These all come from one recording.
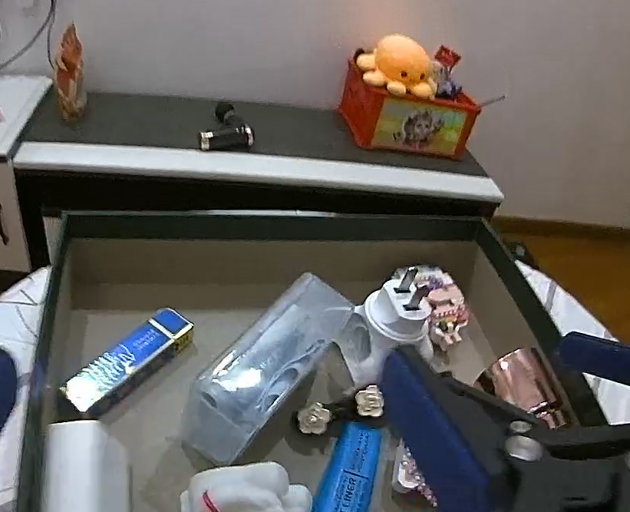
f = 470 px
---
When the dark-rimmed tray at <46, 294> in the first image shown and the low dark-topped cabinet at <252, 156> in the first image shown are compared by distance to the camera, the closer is the dark-rimmed tray.
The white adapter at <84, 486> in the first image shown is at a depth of 14.8 centimetres.
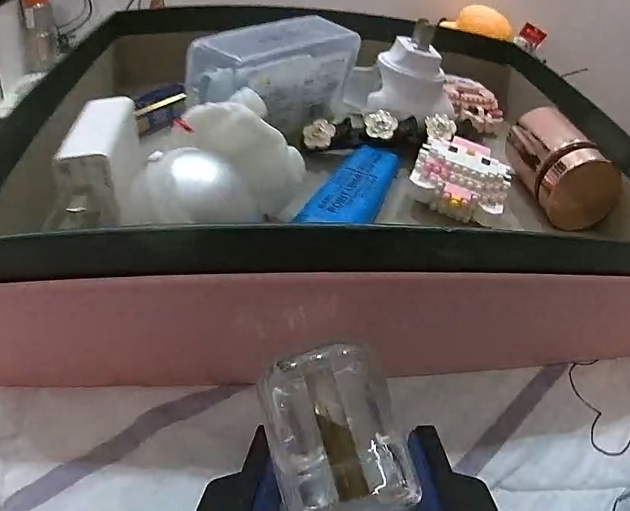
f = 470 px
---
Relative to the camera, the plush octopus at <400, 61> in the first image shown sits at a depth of 105.4 centimetres.
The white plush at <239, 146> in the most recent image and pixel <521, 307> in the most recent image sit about 10.5 centimetres from each other.
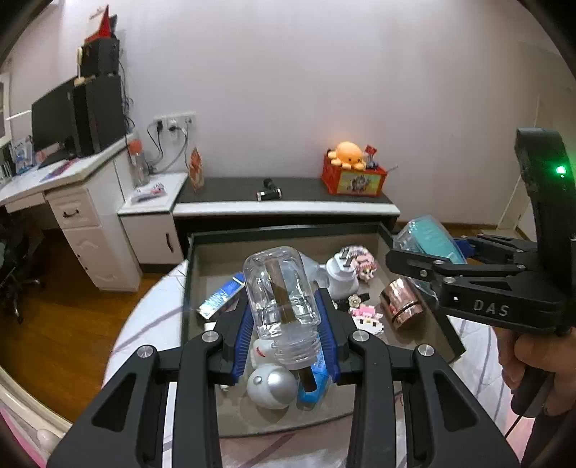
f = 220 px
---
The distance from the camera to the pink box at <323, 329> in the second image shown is 12.1 centimetres.
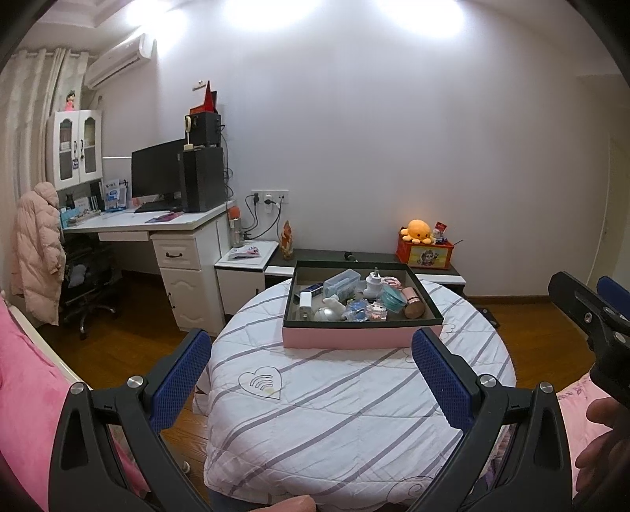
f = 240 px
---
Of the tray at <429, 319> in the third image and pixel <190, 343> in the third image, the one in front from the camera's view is pixel <190, 343> in the third image.
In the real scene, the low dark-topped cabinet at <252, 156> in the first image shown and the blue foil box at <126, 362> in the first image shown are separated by 84.2 centimetres, point to point.
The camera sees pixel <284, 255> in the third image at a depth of 11.9 centimetres.
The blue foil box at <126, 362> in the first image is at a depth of 21.9 centimetres.
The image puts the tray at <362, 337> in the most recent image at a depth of 38.2 centimetres.
